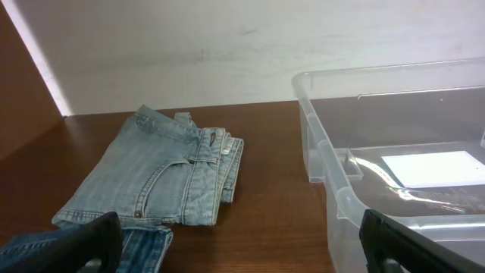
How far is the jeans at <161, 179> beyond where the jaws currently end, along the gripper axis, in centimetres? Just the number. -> 20.2
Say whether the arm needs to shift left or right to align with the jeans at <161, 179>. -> left
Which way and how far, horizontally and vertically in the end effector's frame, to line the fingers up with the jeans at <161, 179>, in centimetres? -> left: 11.1 and down: 12.6
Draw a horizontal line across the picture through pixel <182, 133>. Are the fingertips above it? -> no
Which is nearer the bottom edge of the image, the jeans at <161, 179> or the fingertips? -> the fingertips
